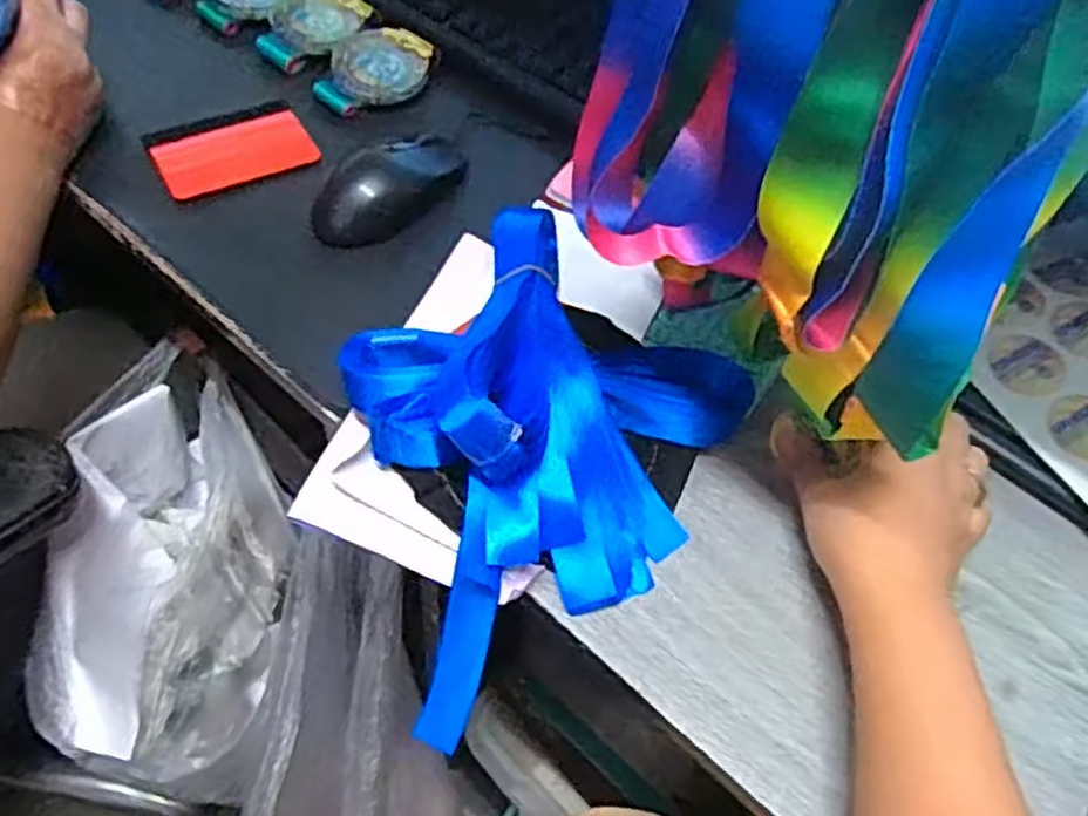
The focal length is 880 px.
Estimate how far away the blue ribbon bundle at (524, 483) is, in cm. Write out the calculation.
Edges: (434, 667), (753, 396)
True size ≈ 21.5 cm
Apparent size = √((753 − 434)² + (667 − 396)²) = 419 px
Distance from the camera = focal length × true size ÷ apparent size = 880 × 21.5 ÷ 419 = 45.2 cm
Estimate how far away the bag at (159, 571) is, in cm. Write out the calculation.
Edges: (206, 359), (132, 780)
True size ≈ 31.3 cm
Apparent size = √((206 − 132)² + (780 − 359)²) = 427 px
Distance from the camera = focal length × true size ÷ apparent size = 880 × 31.3 ÷ 427 = 64.5 cm
